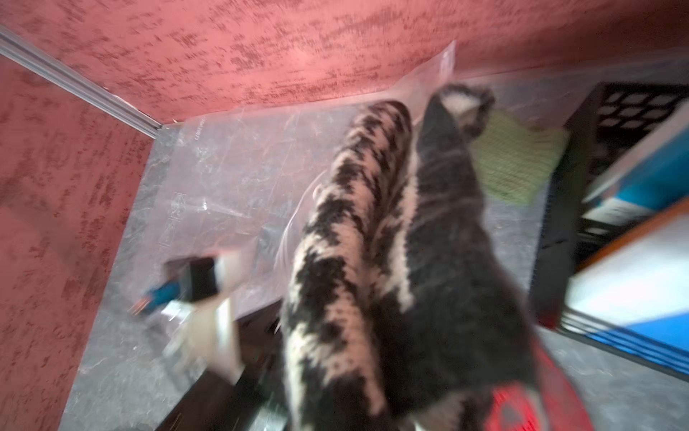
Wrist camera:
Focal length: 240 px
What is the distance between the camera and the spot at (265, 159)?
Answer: 51.2cm
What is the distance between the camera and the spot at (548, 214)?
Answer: 29.9cm
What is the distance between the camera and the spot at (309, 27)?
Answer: 36.9cm
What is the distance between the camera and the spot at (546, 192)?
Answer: 32.6cm
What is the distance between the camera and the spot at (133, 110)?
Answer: 65.2cm
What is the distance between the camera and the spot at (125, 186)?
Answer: 65.1cm
